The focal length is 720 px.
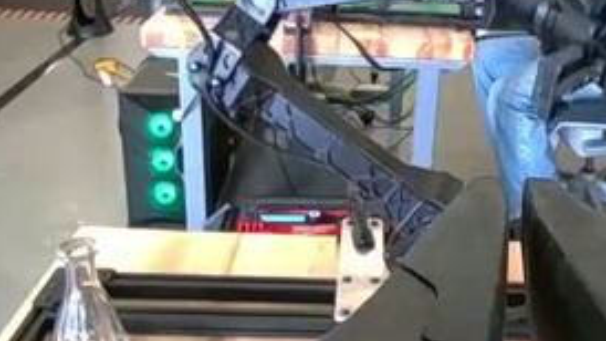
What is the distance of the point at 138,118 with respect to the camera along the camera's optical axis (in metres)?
2.36

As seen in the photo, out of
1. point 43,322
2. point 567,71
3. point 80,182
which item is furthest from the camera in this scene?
point 80,182

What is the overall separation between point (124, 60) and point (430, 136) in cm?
251.0

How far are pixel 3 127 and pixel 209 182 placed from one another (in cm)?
164.1

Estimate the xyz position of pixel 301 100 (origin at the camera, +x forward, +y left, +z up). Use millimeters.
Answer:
(713, -2, 69)

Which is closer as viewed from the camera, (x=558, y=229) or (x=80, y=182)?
(x=558, y=229)

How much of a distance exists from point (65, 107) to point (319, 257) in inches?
112.02

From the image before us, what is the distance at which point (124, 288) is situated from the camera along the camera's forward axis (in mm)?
821

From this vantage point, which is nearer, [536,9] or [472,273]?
[472,273]

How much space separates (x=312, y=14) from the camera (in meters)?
1.80

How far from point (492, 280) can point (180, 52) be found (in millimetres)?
1735

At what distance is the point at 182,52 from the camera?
175.2 centimetres

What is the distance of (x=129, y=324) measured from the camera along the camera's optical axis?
0.78m

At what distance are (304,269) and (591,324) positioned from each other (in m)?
0.79

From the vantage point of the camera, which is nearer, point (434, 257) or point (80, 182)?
point (434, 257)

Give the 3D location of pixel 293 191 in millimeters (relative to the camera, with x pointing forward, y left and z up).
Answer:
(2145, 17, -57)

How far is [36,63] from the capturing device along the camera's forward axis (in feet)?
12.91

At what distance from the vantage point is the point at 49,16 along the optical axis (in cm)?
460.9

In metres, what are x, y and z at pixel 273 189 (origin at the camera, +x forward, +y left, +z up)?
(2.161, 0.074, -0.050)

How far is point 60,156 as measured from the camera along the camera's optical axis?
10.084 ft

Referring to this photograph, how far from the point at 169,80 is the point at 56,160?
0.88m

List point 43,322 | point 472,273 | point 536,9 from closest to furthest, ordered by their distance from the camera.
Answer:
point 472,273, point 536,9, point 43,322

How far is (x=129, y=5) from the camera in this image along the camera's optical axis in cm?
478.5
